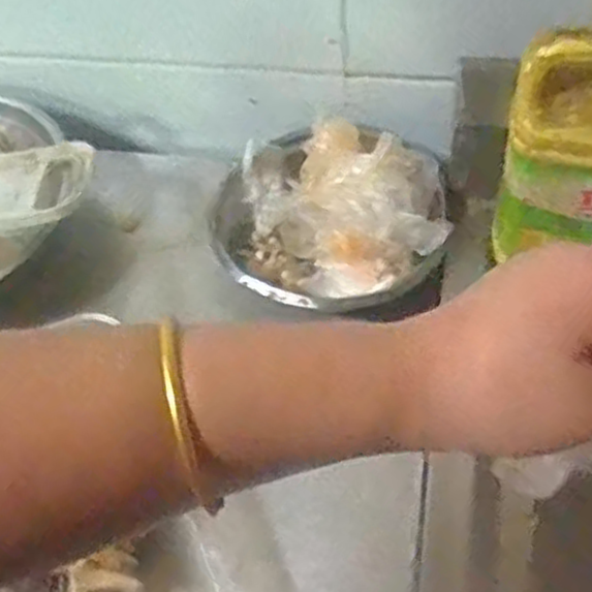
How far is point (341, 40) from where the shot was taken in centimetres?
67.4

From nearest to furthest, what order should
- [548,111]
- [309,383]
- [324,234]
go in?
[309,383] < [548,111] < [324,234]

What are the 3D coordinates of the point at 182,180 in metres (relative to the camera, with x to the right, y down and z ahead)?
(-0.111, -0.113, 0.778)

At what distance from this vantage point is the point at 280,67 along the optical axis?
0.704m

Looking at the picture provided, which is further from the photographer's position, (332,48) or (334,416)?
(332,48)

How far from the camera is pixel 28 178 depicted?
686mm

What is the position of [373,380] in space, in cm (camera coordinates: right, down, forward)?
(2.5, 2.8, 25.1)

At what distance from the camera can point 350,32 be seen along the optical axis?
2.187 feet

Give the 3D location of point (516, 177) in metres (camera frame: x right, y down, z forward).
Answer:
(0.153, -0.082, 0.536)

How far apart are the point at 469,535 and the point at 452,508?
0.071 feet

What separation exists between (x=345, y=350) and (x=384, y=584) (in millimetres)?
335

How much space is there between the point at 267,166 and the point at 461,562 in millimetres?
384

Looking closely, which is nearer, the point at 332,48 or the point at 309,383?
the point at 309,383

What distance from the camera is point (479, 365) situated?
253 mm

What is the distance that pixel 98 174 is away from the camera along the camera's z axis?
786mm

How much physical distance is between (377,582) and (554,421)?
0.312 meters

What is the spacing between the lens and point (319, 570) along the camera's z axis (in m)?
0.540

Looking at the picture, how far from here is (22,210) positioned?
65.7cm

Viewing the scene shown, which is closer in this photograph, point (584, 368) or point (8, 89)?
point (584, 368)

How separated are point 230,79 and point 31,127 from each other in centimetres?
24.2

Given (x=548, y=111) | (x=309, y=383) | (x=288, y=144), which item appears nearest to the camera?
(x=309, y=383)

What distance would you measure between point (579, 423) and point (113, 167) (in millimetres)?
621

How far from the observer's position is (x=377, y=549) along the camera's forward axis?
21.14 inches
